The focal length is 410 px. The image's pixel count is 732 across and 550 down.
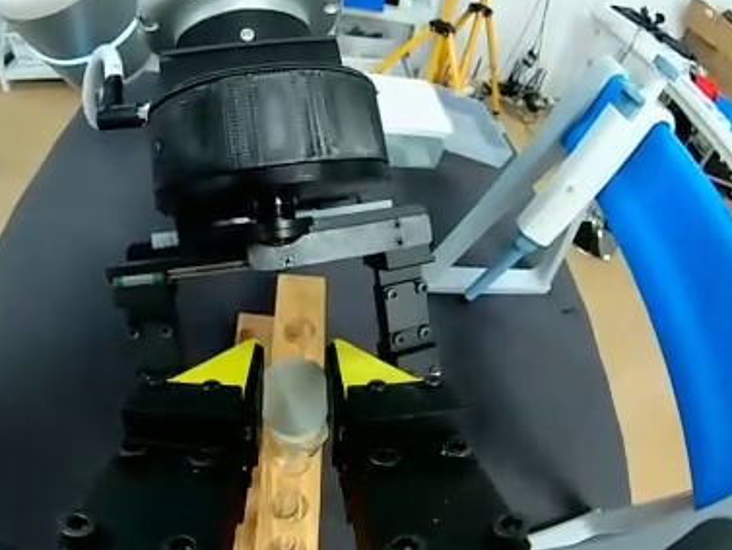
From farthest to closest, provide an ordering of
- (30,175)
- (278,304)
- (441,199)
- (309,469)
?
(30,175) → (441,199) → (278,304) → (309,469)

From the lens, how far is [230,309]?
14.40 inches

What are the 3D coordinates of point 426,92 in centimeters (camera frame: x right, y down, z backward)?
(9.1, -25.1, -53.2)

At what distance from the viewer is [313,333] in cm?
27.8

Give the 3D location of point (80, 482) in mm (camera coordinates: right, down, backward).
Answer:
(-214, 184, -241)

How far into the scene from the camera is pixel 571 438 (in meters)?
0.354

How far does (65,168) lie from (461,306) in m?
0.507

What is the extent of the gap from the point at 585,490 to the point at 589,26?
2788mm

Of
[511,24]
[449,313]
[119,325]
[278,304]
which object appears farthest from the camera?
[511,24]

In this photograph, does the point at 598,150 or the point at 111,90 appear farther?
the point at 598,150

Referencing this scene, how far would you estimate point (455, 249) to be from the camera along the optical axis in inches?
14.82

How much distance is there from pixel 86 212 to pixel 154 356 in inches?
13.53

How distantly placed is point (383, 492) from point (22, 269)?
0.436 meters

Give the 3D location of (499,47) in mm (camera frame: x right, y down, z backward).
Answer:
(889, -1342, -2167)

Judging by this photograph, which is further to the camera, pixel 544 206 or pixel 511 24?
pixel 511 24

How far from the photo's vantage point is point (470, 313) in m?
0.418

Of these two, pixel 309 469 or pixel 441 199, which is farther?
pixel 441 199

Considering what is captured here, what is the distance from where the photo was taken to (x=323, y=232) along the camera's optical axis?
0.149 metres

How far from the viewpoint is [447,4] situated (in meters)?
1.386

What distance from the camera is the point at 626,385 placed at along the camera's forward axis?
133.1 cm

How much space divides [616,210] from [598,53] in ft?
9.366

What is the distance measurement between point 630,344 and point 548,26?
191.5 centimetres

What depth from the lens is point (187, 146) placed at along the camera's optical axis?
9.9cm
